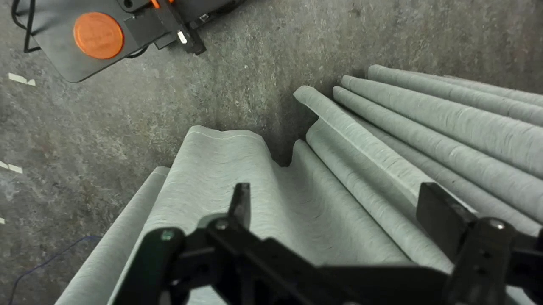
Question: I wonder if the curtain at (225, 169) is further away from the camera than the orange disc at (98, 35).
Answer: yes

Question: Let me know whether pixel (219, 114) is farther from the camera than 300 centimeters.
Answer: no

